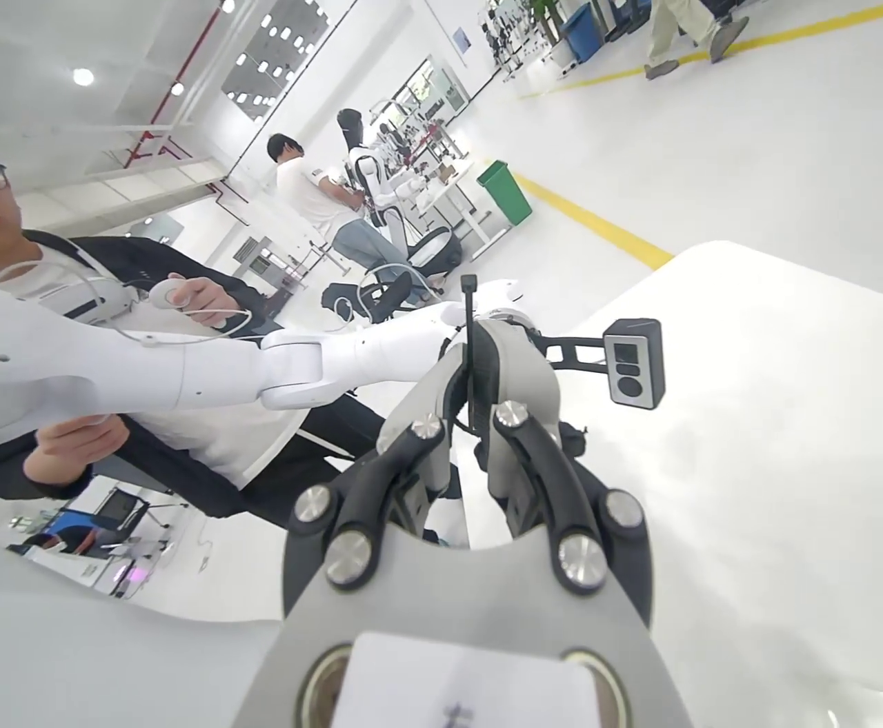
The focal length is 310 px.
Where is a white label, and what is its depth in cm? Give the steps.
Location: (470, 680)
Edge pixels: (343, 680), (595, 680)
Apparent size = 595 - 343 = 252 px
True size ~ 3.9 cm
Depth = focal length * true size / apparent size = 310 * 3.9 / 252 = 4.8 cm
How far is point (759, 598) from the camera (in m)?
0.27
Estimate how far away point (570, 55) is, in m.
4.67
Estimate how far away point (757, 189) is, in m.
1.38
